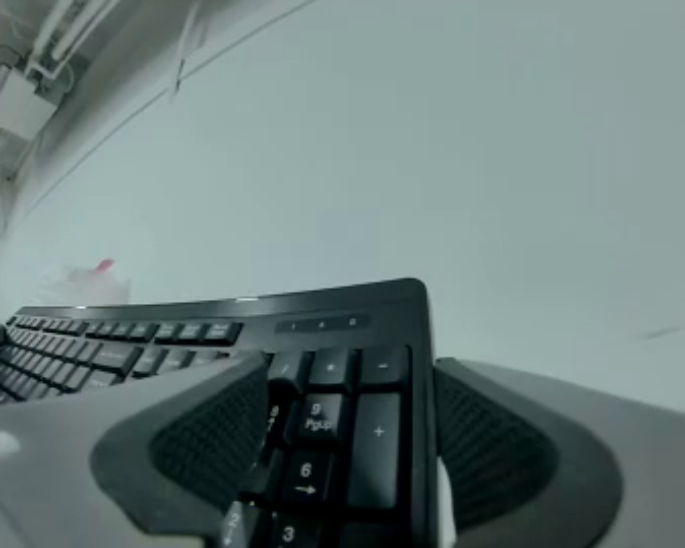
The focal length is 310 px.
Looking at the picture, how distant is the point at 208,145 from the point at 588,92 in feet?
3.381

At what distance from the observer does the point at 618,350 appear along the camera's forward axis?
0.384 metres

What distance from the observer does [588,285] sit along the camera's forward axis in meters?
0.416

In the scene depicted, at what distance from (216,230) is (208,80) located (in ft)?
2.197

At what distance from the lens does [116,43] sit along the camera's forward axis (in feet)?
5.772

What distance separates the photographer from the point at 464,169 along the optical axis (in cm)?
52.5

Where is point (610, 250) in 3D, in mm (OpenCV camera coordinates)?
(426, -18, 402)

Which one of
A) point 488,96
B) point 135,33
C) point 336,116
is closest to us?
point 488,96

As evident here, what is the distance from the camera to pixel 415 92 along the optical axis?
0.586 m

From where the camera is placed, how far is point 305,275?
650 millimetres

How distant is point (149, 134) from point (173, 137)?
0.239m

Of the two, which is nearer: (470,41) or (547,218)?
(547,218)

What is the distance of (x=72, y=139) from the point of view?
1.855m

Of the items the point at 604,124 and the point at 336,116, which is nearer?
the point at 604,124

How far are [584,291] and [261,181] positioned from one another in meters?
0.729

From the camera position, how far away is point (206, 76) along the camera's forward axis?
997mm

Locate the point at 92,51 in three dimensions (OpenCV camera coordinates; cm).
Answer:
(-233.5, -189.3, 188.2)
